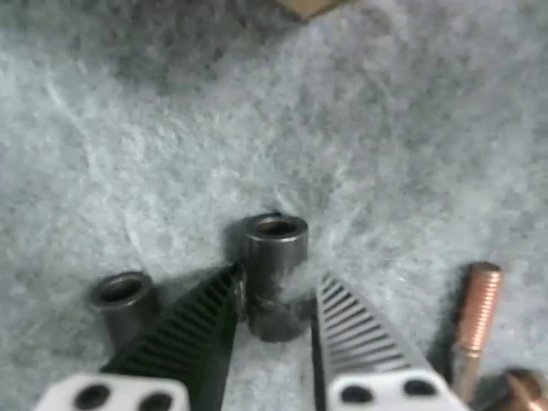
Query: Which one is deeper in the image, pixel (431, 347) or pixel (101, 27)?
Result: pixel (431, 347)
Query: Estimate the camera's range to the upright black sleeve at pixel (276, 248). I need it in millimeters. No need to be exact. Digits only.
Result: 100
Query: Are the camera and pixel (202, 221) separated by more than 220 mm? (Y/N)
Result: N
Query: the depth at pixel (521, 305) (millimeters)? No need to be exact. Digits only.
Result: 120
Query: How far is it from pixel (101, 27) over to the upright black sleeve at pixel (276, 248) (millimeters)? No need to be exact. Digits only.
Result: 66
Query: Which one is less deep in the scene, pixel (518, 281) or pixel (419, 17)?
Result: pixel (419, 17)
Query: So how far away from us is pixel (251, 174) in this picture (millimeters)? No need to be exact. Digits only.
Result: 103
